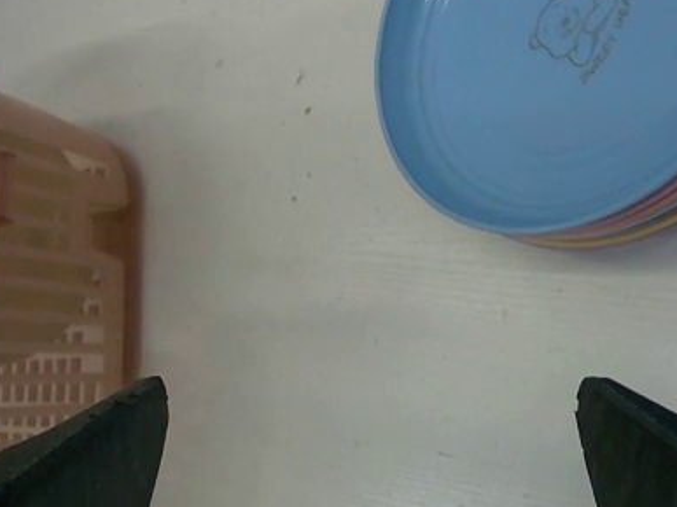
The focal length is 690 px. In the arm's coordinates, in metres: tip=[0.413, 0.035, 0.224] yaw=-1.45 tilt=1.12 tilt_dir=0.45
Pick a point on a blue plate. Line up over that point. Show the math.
Blue plate: at (595, 39)
Where the gripper would land: (635, 401)
Offset right in the picture ≈ 0.012 m, after correcting for the viewing angle (in raw pixels, the point is left of the landing spot)
Offset up in the picture ≈ 0.158 m
Picture right, in the arm's axes = (cos(yaw), sin(yaw)) = (cos(-1.45), sin(-1.45)) = (0.121, -0.993)
Picture up, in the arm's axes = (-sin(yaw), cos(yaw)) = (0.993, 0.121)
Move = offset right × picture right + offset up × picture up = 0.012 × (0.121, -0.993) + 0.158 × (0.993, 0.121) = (0.158, 0.007) m
Target = tip + move = (0.413, 0.035) + (0.158, 0.007) = (0.571, 0.042) m
Length of the move = √(0.158² + 0.007²) = 0.158 m
Lined up already (within 0.02 m)? 0.158 ≥ 0.02, so no
